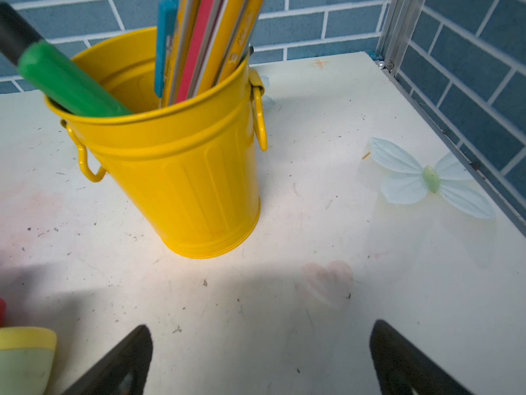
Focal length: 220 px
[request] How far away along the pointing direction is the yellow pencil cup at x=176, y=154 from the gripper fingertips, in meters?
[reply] About 0.035 metres.
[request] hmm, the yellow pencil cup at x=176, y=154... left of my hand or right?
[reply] Left.
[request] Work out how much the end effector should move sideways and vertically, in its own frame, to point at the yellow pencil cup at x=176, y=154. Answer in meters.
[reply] Left by 0.036 metres; up by 0.062 metres.
